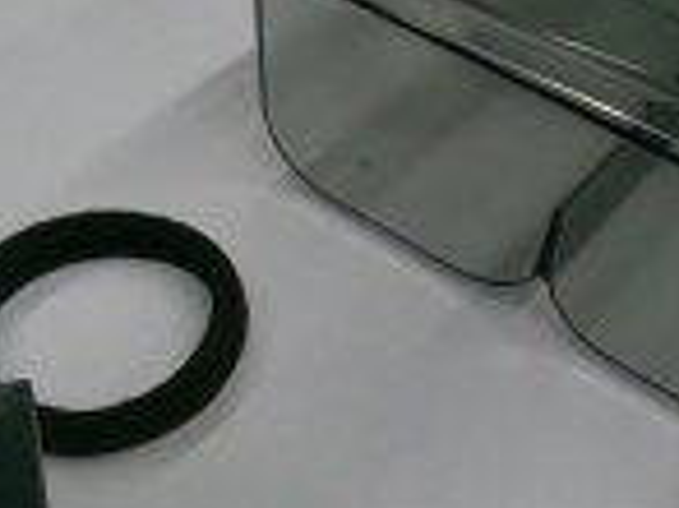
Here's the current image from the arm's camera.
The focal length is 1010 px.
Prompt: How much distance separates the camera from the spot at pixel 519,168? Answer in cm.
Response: 15.2 cm

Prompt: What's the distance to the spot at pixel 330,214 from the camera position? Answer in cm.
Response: 18.8 cm

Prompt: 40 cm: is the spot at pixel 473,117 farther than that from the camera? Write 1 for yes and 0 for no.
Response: 0

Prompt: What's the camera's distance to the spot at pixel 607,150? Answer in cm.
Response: 13.9 cm

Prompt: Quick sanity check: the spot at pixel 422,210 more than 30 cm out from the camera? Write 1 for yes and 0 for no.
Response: 0

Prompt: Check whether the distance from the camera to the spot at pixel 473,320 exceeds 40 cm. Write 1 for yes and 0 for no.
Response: 0

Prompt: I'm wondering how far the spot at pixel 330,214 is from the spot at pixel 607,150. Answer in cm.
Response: 6.3 cm

